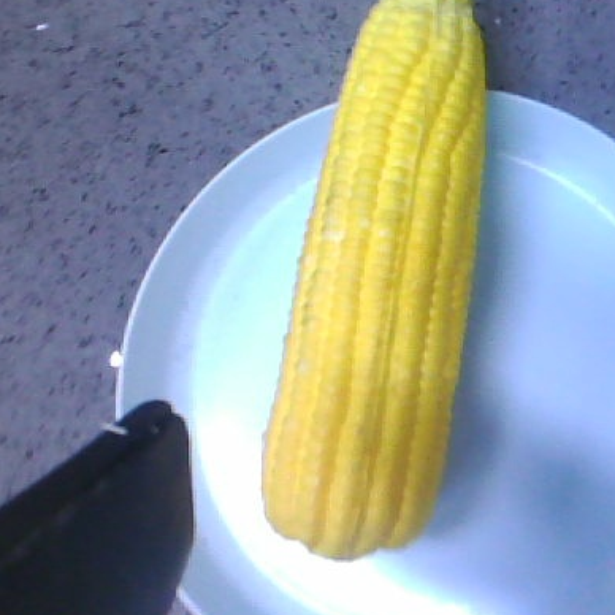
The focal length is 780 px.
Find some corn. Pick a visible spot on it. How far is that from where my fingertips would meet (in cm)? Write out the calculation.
Where the fingertips would meet: pixel (444, 452), depth ≈ 11.7 cm
Corn: pixel (371, 363), depth ≈ 19.8 cm
Ahead = object depth - fingertip depth = 19.8 - 11.7 = 8.1 cm
Right of the fingertips ≈ -1.6 cm
Down from the fingertips ≈ 0.0 cm
Straight-line distance = √(ahead² + right² + down²) = √(8.1² + (-1.6)² + 0.0²) = 8.3 cm
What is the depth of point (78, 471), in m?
0.09
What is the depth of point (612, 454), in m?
0.23
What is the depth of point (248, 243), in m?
0.26
